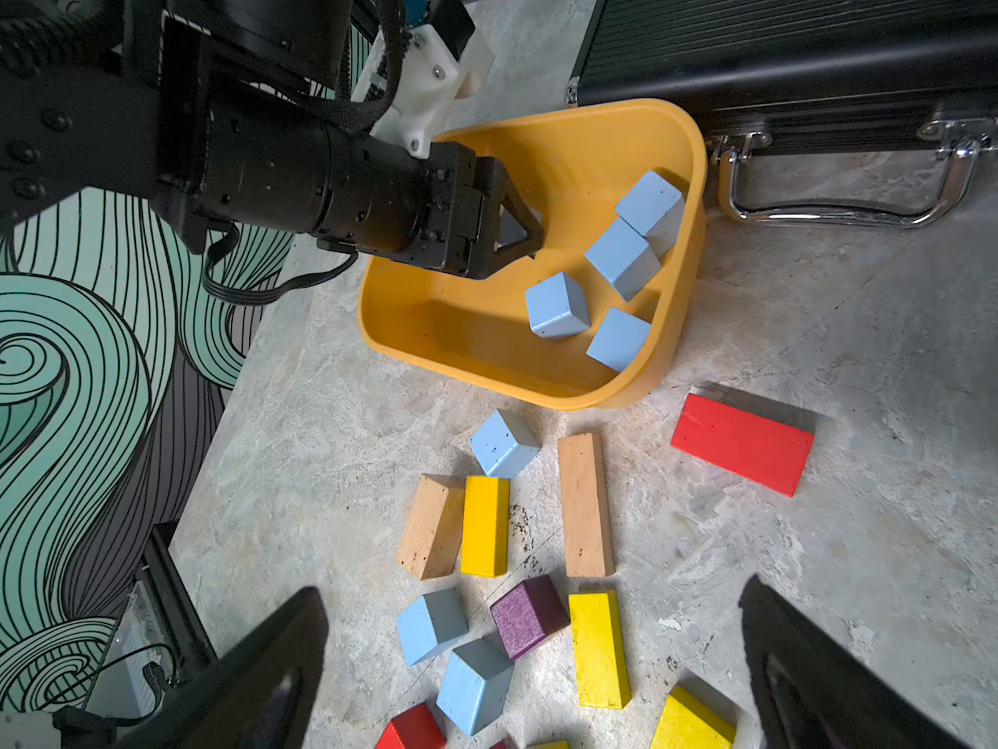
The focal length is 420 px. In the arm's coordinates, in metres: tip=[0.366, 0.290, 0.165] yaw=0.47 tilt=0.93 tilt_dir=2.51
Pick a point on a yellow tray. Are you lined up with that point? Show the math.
Yellow tray: at (433, 324)
Where the gripper would land if lowered straight down: (681, 565)
Gap right in the picture ≈ -0.187 m
Gap up in the picture ≈ 0.173 m
Picture right, in the arm's axes = (cos(yaw), sin(yaw)) = (cos(0.47), sin(0.47)) = (0.892, 0.453)
Picture up, in the arm's axes = (-sin(yaw), cos(yaw)) = (-0.453, 0.892)
Move = gap right * picture right + gap up * picture up = -0.187 * (0.892, 0.453) + 0.173 * (-0.453, 0.892) = (-0.245, 0.070) m
Target = tip + move = (0.366, 0.290) + (-0.245, 0.070) = (0.121, 0.360) m
Distance to move = sqrt((-0.245)^2 + 0.070^2) = 0.255 m
Lined up (within 0.02 m)? 0.255 >= 0.02, so no
